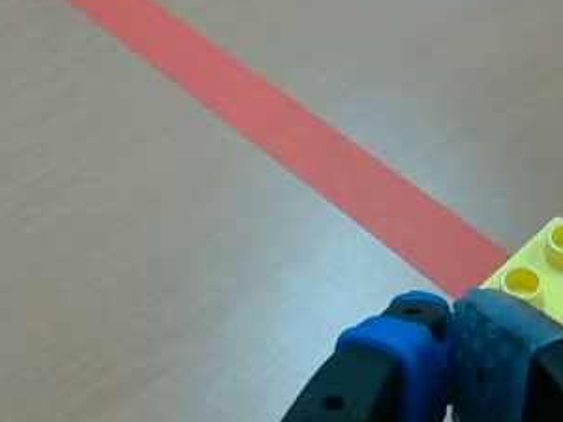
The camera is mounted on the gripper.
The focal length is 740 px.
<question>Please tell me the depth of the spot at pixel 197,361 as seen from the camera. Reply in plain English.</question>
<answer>The spot at pixel 197,361 is at a depth of 0.170 meters.</answer>
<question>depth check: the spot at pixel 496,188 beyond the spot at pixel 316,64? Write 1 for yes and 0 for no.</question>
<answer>0</answer>
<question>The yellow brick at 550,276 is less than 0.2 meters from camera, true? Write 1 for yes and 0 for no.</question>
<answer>1</answer>
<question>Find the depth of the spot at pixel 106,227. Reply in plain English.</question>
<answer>The distance between the lens and the spot at pixel 106,227 is 0.199 meters.</answer>
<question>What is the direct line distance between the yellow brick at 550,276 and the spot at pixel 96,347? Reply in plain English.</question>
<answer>The Euclidean distance from the yellow brick at 550,276 to the spot at pixel 96,347 measures 0.104 meters.</answer>
